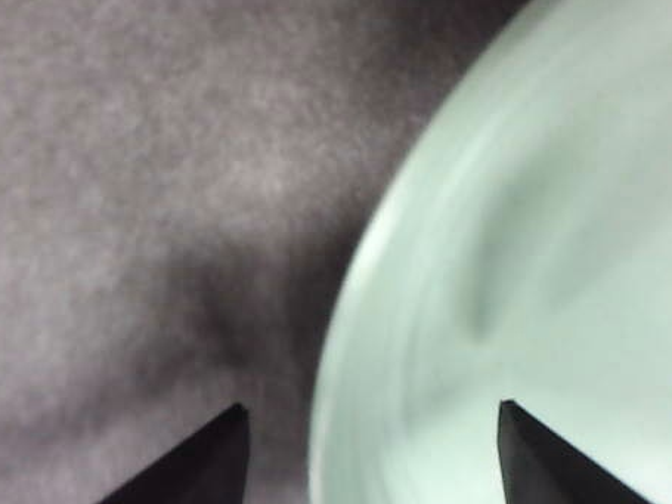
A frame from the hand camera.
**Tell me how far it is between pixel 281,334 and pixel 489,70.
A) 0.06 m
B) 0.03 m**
A) 0.06 m

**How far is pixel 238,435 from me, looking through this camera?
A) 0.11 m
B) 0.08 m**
A) 0.11 m

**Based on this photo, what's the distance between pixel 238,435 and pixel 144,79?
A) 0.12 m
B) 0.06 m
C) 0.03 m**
B) 0.06 m

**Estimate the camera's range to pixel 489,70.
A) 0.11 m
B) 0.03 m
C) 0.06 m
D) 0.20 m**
A) 0.11 m

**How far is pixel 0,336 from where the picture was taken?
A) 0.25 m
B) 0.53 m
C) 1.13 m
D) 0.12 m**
D) 0.12 m

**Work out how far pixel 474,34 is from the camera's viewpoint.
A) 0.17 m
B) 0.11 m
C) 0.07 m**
B) 0.11 m

